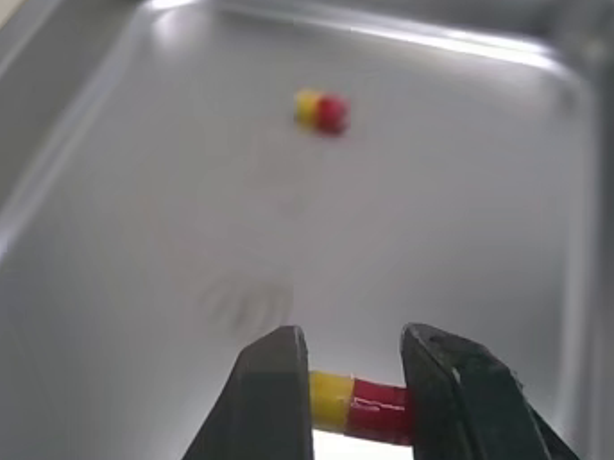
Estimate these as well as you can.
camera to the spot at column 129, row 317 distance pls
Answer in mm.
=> Roughly 183 mm.
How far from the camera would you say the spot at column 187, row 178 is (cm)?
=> Roughly 21.6 cm.
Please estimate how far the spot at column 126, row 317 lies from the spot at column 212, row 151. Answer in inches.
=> Roughly 2.5 in.
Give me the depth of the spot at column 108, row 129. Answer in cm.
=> Roughly 22.8 cm.
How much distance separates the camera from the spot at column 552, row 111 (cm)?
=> Roughly 23.8 cm.
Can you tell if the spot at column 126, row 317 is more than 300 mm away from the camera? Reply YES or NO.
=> NO.
